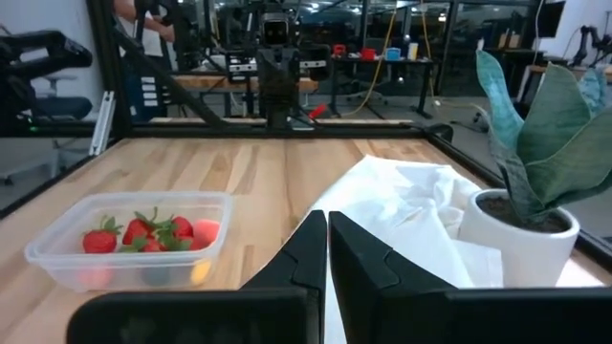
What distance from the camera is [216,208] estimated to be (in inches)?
14.71

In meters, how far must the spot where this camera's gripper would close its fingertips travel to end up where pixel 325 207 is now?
0.33

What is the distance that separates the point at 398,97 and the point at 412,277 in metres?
4.84

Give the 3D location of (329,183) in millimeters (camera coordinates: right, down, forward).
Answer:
(43, 22, 538)

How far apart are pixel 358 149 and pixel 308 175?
182 mm

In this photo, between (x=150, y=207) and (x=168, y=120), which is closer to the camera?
(x=150, y=207)

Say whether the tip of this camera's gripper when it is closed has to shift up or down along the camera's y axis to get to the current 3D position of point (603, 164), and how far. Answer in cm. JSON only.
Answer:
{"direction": "up", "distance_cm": 2.3}

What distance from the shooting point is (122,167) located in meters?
0.58

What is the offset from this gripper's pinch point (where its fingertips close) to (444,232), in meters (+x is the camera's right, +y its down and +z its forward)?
(0.128, 0.043, 0.199)

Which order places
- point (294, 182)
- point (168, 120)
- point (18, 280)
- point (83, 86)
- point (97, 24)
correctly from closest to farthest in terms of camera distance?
point (18, 280) < point (294, 182) < point (97, 24) < point (168, 120) < point (83, 86)

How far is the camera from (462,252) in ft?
0.95

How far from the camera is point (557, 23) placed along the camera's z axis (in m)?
3.32

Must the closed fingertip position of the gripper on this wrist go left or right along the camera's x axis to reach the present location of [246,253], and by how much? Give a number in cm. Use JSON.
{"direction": "left", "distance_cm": 7.8}

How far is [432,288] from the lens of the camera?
60 millimetres

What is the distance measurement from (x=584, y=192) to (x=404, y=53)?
12.625 ft

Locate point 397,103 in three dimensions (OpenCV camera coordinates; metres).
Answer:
(1.376, -1.001, 4.623)

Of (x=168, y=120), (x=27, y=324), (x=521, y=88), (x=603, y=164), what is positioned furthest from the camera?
(x=521, y=88)

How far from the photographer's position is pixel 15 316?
0.27 metres

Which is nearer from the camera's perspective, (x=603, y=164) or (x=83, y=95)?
(x=603, y=164)

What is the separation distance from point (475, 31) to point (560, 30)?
1.02 meters

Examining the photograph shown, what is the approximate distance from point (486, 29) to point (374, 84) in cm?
150.2

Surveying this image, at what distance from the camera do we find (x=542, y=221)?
310 mm

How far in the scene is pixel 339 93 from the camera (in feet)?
14.78

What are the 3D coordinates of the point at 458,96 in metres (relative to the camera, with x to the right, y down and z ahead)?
(2.271, -1.108, 4.574)

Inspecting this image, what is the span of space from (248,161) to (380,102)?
4.28 metres

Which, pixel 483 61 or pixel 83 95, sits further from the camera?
pixel 83 95

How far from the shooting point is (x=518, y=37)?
3.58m
